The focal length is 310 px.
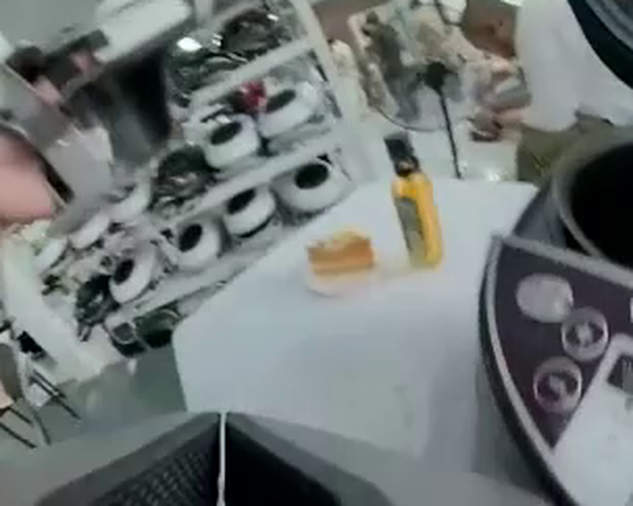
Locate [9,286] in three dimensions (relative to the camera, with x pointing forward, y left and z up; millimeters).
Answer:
(1290, 1789, -192)

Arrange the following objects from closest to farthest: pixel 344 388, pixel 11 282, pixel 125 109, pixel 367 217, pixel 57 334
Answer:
pixel 125 109, pixel 344 388, pixel 367 217, pixel 11 282, pixel 57 334

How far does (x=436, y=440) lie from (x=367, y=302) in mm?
225

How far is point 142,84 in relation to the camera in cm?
18.5

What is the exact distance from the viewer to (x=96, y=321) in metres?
1.62

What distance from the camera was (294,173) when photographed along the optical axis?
162.4cm

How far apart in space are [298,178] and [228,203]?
1.293ft

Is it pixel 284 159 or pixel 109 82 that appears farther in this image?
pixel 284 159

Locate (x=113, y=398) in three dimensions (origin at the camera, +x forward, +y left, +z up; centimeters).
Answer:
(154.4, 120.2, -91.4)

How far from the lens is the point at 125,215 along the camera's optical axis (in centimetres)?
143.9

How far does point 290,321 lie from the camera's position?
0.51 meters

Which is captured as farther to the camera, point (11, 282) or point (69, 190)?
point (11, 282)

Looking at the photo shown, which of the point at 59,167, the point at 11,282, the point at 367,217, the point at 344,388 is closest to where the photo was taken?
the point at 59,167

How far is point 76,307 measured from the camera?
1598mm

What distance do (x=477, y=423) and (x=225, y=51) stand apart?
1.50 meters

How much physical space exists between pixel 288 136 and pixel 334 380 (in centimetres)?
123.2

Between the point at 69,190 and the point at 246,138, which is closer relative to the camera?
the point at 69,190

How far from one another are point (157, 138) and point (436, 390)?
36.0 cm

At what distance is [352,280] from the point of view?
0.53 m

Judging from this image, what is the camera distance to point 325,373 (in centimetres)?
39.6

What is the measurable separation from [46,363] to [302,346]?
2.27 m

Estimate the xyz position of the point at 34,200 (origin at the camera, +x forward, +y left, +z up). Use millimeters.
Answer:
(146, 175, 36)

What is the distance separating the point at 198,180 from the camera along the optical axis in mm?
1421
